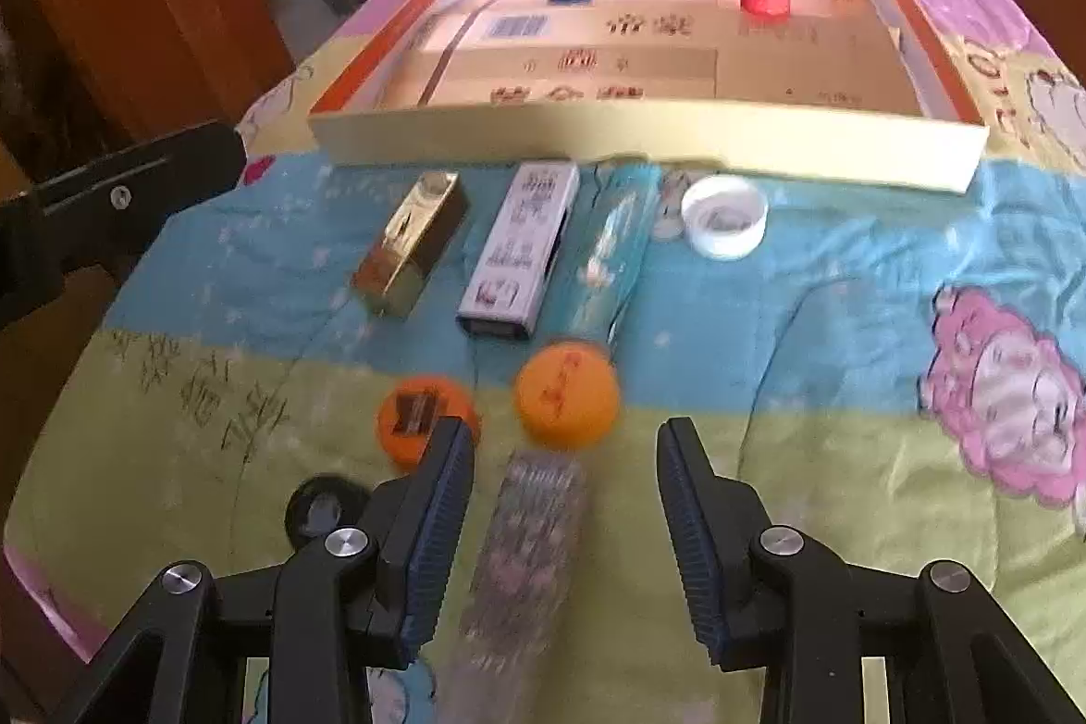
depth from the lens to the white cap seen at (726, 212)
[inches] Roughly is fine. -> 8in
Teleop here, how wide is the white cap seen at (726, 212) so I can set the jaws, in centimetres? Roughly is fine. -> 3cm
